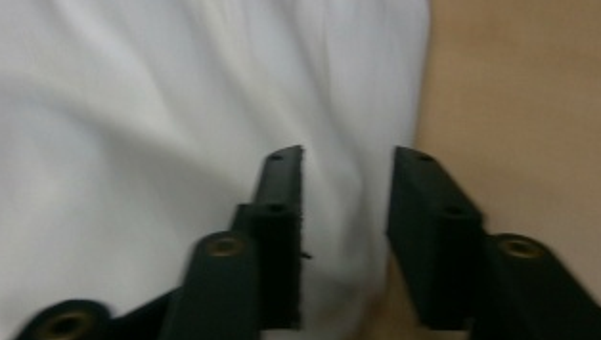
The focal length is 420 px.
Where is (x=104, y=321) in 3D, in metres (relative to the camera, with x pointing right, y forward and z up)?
(-0.028, 0.059, -0.022)

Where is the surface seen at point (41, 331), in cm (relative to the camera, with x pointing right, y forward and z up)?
(-3.6, 5.8, -2.3)

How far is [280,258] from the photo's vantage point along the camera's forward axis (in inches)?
3.08

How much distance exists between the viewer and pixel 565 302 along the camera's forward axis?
56 mm

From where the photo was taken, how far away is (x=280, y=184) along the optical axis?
87mm

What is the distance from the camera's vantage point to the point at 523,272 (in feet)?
0.204

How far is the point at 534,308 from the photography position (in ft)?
0.181

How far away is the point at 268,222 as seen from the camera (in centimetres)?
7.7

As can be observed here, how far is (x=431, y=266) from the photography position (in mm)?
74

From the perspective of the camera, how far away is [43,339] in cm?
5.8

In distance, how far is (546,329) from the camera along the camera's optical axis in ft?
0.171
